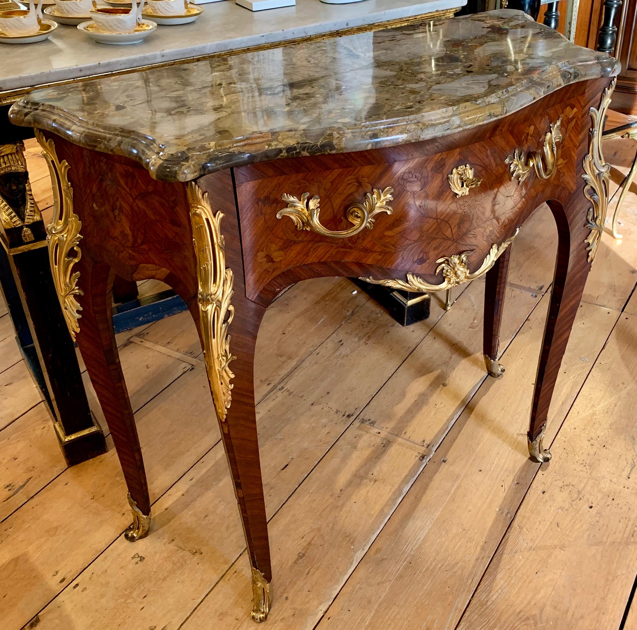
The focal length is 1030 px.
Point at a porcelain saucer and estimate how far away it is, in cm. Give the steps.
Pixel: (118, 37)
Endpoints: (78, 29), (157, 27)
Apparent span = √((157 - 78)² + (29 - 27)²) = 79 px
Physical span ≈ 14.4 cm
Depth = focal length × physical span / apparent span = 1030 × 14.4 / 79 = 187.7 cm
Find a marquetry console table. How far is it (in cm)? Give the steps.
Pixel: (332, 205)
Endpoints: (55, 277), (604, 112)
Apparent span = √((604 - 55)² + (277 - 112)²) = 573 px
Physical span ≈ 83.9 cm
Depth = focal length × physical span / apparent span = 1030 × 83.9 / 573 = 150.8 cm
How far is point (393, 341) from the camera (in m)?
2.511
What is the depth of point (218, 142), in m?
1.348
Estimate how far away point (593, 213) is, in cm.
176.7
